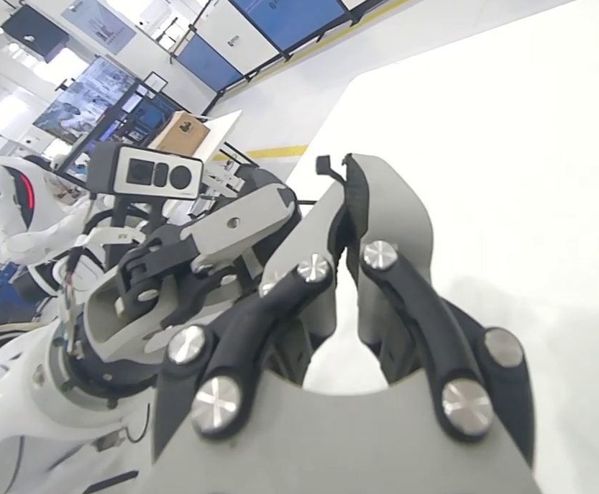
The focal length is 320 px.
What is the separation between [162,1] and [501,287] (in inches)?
258.18

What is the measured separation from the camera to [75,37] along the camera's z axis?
4.27 m

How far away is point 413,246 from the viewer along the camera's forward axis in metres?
0.09

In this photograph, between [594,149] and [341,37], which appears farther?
[341,37]

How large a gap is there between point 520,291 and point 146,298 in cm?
26.2

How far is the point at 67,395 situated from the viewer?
24.0 centimetres

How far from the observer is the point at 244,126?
13.171 ft

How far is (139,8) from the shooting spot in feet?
16.22

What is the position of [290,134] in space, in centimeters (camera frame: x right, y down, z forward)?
(-6.8, -103.4, 286.7)

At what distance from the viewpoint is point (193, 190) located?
27.4cm

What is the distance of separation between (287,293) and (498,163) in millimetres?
320

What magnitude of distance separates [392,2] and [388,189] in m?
3.42

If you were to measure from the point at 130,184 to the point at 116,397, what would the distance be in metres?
0.13

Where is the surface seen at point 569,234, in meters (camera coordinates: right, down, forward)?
(0.223, -0.007, 0.226)

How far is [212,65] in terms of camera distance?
4965 mm

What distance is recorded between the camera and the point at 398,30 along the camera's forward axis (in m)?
2.21

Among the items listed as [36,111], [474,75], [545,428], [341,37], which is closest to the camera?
[545,428]

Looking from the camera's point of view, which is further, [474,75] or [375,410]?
[474,75]

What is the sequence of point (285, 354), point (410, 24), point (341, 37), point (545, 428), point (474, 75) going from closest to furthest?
1. point (285, 354)
2. point (545, 428)
3. point (474, 75)
4. point (410, 24)
5. point (341, 37)

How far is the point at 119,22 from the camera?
438.6cm

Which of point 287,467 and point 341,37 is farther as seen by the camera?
point 341,37

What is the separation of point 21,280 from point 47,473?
1.56m

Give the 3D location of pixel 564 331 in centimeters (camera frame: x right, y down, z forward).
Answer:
(19.3, 6.3, 21.4)
